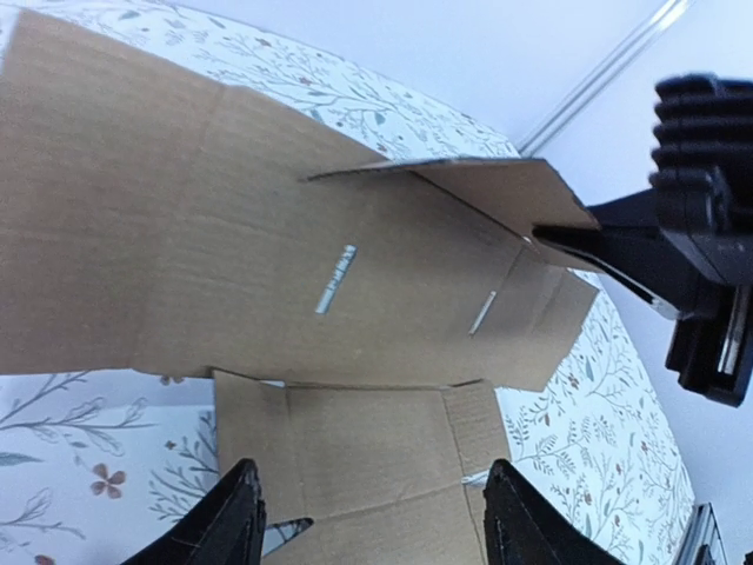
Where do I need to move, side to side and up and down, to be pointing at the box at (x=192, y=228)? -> Approximately 5.4 cm left and 5.3 cm up.
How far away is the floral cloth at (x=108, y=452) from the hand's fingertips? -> The floral cloth at (x=108, y=452) is 10.6 cm away.
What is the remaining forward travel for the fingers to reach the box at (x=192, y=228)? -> Looks like 4.3 cm.
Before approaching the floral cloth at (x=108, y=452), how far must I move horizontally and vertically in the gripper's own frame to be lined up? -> It's 10.1 cm left and 2.5 cm down in the gripper's frame.
